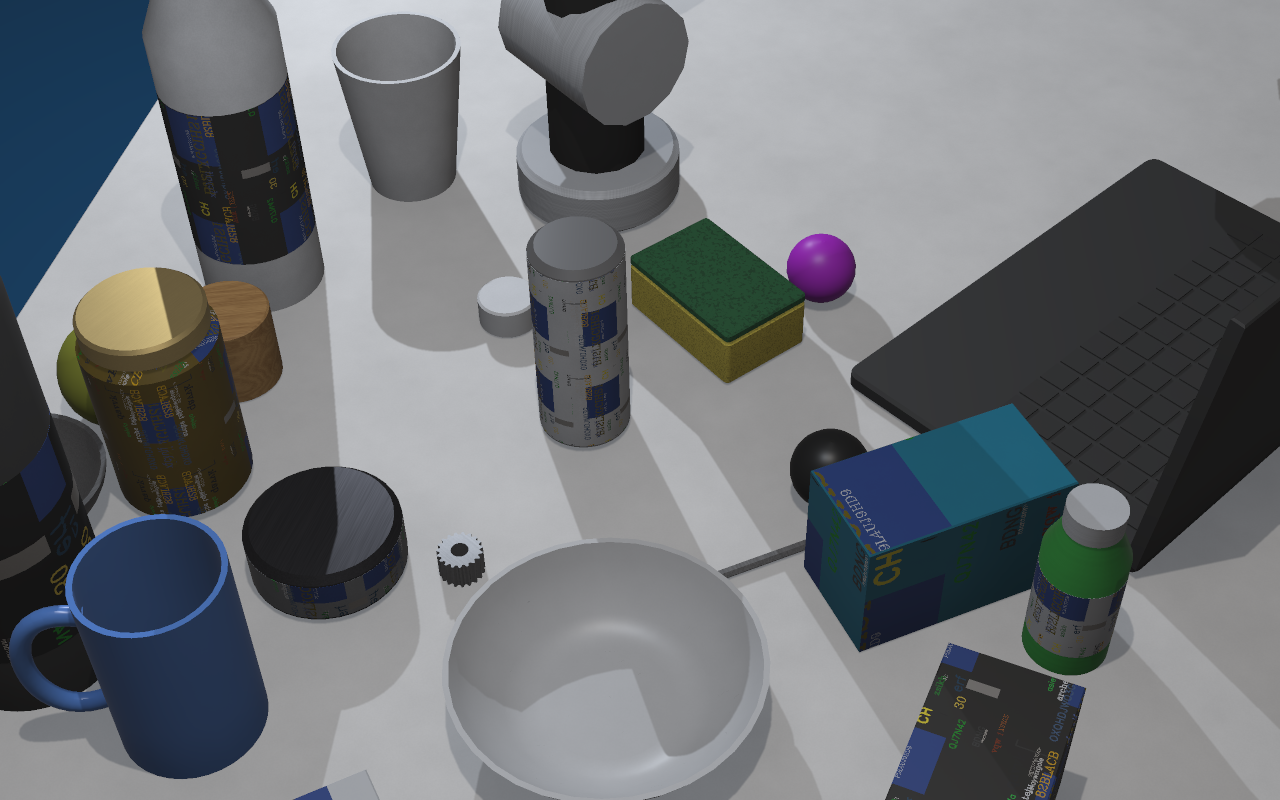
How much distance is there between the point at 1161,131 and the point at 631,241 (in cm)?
38.5

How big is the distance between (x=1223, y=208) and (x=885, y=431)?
0.301 meters

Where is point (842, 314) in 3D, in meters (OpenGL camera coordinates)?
(0.126, 0.053, -1.090)

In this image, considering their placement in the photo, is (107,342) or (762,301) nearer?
(107,342)

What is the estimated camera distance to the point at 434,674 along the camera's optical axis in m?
0.900

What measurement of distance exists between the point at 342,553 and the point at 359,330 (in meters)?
0.215

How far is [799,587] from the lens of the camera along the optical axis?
0.936 metres

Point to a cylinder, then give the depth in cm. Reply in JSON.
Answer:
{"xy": [505, 307], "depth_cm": 107.0}

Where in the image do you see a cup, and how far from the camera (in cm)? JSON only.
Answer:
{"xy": [403, 111], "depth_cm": 111.5}

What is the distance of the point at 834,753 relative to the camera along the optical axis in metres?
0.861

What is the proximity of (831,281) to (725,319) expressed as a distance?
82 millimetres

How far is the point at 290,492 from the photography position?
3.097 ft

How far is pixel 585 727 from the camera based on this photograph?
870 millimetres

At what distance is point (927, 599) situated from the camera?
89.7 cm

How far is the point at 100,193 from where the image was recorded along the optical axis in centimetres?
119.1

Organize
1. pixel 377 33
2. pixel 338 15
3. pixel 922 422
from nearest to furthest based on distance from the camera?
pixel 922 422 → pixel 377 33 → pixel 338 15

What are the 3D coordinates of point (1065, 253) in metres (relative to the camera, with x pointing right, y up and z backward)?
(0.269, 0.093, -1.109)

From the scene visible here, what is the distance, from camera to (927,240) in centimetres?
113.9

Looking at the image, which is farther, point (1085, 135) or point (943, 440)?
point (1085, 135)
